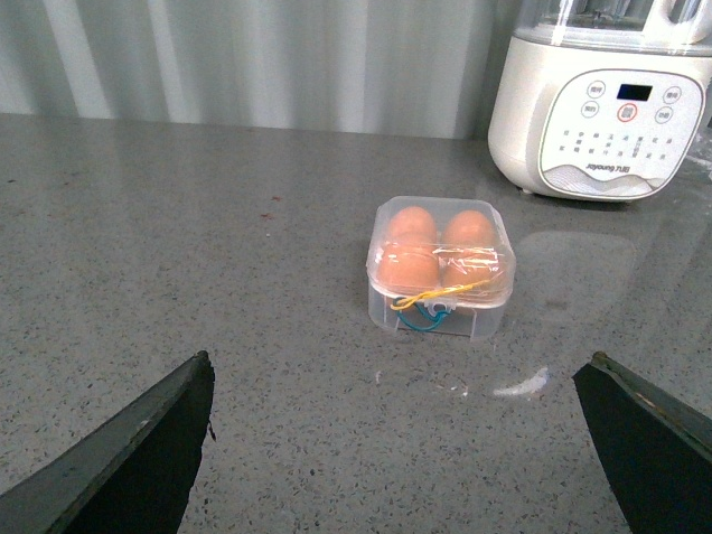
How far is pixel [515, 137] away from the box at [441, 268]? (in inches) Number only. 11.9
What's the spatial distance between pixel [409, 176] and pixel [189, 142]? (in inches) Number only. 13.4
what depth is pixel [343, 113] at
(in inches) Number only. 29.3
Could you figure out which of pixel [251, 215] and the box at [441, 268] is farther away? pixel [251, 215]
